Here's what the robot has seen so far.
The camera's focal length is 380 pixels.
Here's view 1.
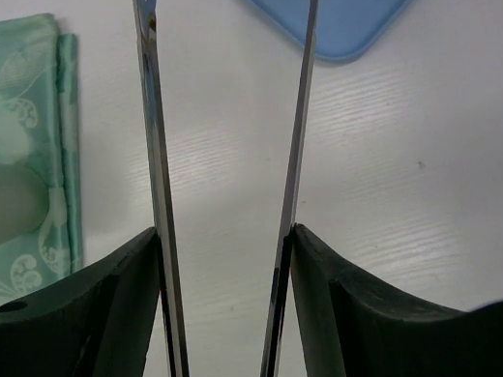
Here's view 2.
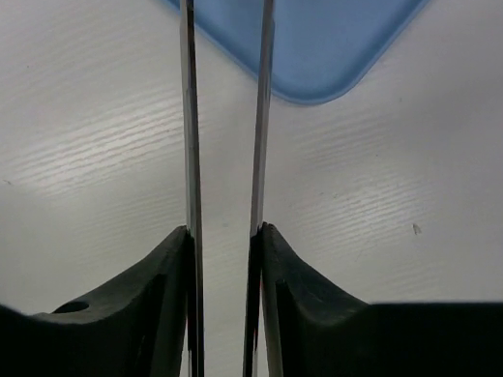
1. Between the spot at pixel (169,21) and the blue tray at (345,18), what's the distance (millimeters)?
approximately 97 millimeters
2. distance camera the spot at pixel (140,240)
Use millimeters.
approximately 241 millimeters
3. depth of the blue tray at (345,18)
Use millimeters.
approximately 207 millimeters
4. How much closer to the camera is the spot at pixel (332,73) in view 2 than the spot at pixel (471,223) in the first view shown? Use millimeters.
73 millimeters
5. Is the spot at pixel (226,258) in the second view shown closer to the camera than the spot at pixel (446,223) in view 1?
yes
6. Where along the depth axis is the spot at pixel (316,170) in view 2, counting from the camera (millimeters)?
approximately 228 millimeters
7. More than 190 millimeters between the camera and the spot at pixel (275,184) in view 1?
yes
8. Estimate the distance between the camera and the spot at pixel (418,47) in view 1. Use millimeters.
approximately 283 millimeters
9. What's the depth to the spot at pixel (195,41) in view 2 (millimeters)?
approximately 214 millimeters
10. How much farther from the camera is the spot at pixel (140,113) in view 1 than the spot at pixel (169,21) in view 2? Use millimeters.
102 millimeters
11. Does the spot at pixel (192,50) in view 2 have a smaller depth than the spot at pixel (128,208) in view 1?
yes
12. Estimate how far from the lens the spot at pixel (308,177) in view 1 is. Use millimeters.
approximately 301 millimeters
